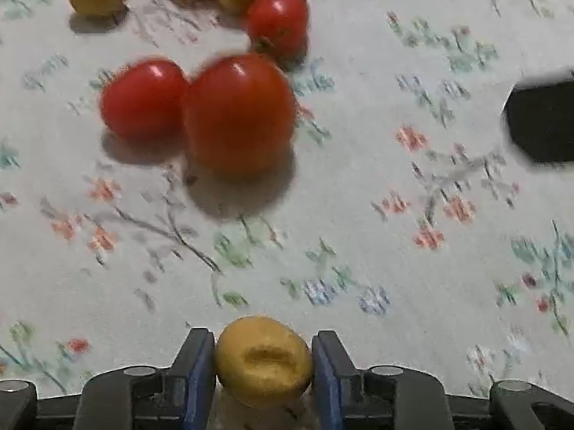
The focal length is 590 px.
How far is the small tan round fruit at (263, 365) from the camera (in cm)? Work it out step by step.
True size ≈ 2.3 cm
Edge pixels: (263, 316), (263, 407)
Size in pixels = 407 − 316 = 91 px
Depth = focal length × true size ÷ size in pixels = 590 × 2.3 ÷ 91 = 14.9 cm
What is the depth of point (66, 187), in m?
0.21
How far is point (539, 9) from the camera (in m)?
0.27
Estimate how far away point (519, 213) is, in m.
0.20
